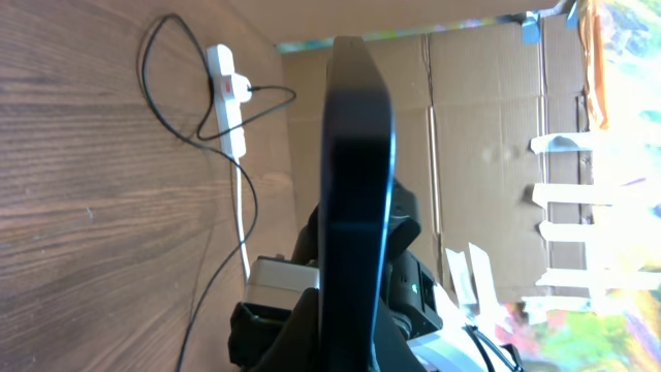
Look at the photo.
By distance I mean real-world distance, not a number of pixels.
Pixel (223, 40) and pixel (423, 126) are 607 mm apart.
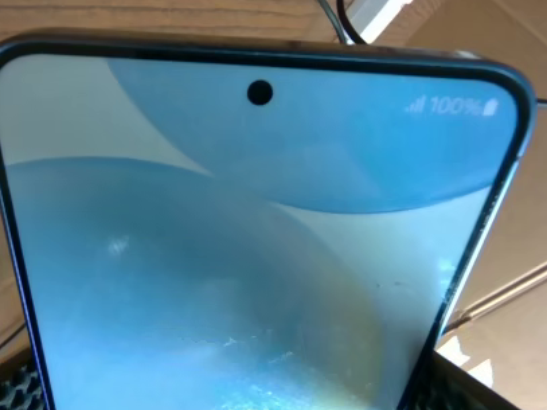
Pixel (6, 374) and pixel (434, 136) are 82 mm apart.
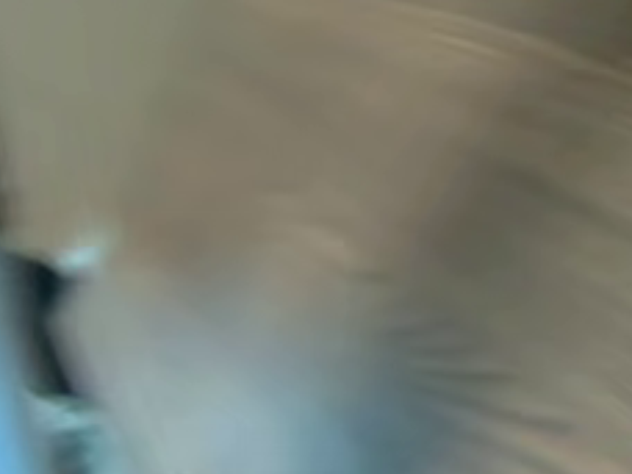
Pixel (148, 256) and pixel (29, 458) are 467 mm apart.
